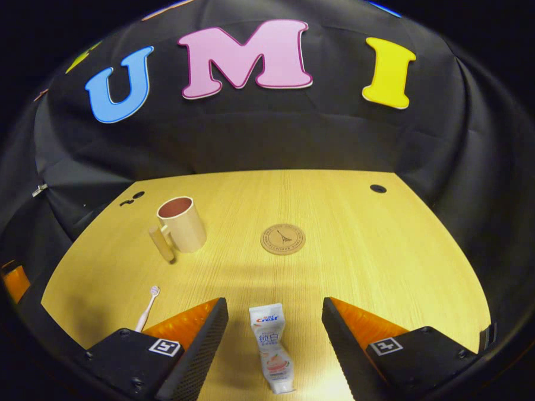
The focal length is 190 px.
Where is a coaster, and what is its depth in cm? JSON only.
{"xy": [282, 239], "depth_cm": 39.1}
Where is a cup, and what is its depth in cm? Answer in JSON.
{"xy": [181, 225], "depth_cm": 32.7}
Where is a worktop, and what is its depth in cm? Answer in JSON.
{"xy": [367, 266], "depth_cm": 31.2}
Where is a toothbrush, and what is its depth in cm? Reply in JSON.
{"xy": [148, 306], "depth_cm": 25.1}
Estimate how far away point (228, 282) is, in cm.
31.1
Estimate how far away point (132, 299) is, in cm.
26.1
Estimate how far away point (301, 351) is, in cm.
19.9
